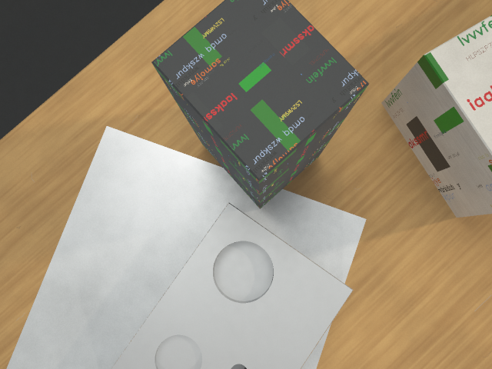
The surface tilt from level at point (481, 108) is 0 degrees.
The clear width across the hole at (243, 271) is 4.3 cm.
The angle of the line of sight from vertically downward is 8 degrees.
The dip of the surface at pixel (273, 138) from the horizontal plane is 0 degrees.
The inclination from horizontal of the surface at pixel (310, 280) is 0 degrees.
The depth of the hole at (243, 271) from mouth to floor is 1.0 cm.
